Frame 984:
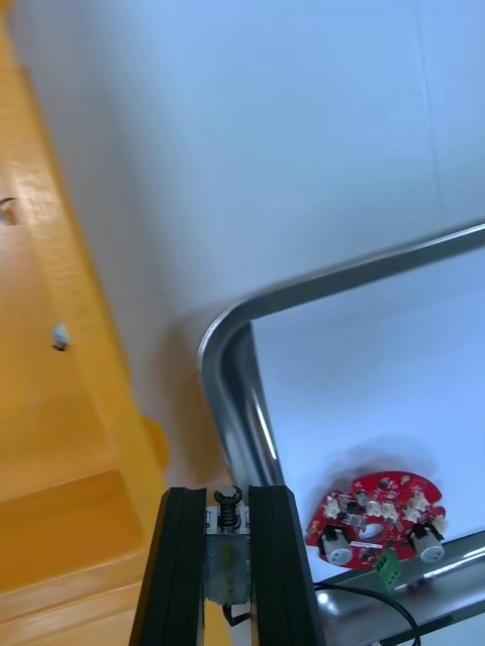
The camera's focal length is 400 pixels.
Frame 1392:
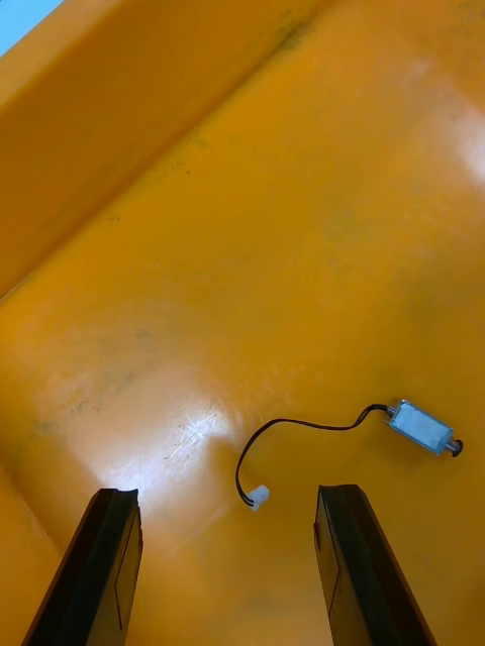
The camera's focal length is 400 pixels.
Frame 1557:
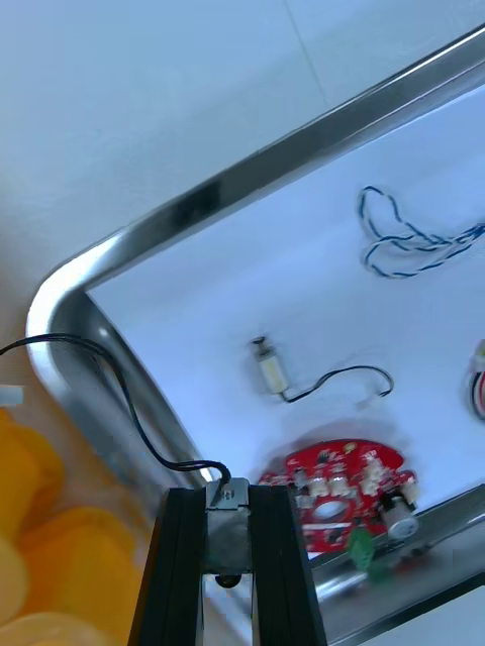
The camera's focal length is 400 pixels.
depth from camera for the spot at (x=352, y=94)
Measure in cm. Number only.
17.1
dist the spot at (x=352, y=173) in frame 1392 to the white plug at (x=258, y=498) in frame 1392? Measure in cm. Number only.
13.8
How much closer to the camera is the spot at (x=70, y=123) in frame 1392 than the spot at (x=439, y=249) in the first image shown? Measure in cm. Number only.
6.1
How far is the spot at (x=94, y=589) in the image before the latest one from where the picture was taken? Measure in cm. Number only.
7.1
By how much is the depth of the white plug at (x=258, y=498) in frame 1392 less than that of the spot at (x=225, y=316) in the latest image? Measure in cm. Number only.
3.9
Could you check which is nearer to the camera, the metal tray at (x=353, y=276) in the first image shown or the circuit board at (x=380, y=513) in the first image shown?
metal tray
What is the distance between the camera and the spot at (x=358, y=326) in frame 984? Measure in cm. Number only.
23.6
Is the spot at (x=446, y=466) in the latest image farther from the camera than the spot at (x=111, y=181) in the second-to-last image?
Yes
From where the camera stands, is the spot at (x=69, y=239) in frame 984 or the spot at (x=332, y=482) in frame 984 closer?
spot at (x=69, y=239) in frame 984
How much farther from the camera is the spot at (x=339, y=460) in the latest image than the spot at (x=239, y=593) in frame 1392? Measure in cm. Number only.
5.5
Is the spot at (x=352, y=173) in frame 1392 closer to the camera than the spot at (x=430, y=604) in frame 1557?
Yes
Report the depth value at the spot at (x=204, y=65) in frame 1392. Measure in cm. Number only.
16.3
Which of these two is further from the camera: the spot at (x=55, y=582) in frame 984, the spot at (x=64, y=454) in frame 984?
spot at (x=64, y=454) in frame 984
